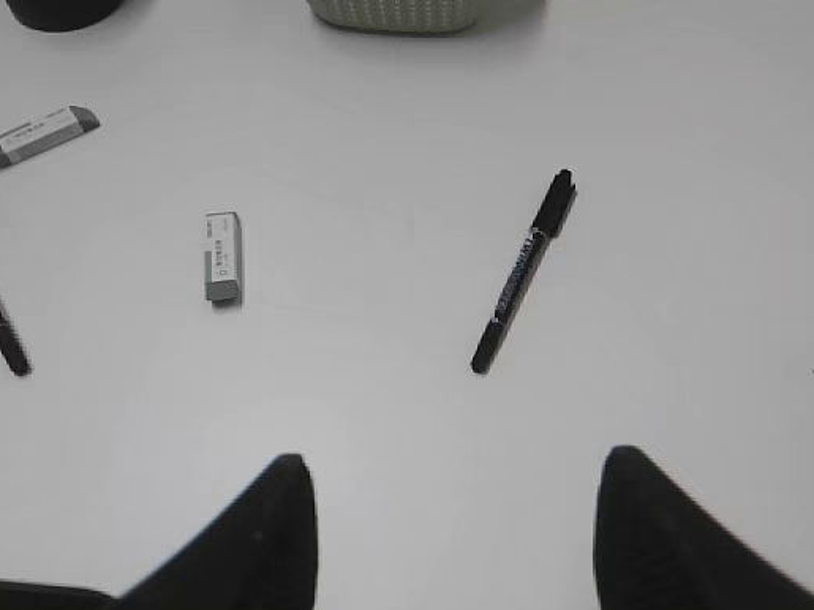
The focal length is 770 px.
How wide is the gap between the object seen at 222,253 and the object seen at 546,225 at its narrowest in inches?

4.8 inches.

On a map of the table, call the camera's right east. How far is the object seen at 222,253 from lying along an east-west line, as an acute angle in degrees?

84°.

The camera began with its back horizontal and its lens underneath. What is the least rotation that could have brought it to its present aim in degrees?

34°.

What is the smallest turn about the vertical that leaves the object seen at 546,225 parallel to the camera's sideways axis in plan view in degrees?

64°.

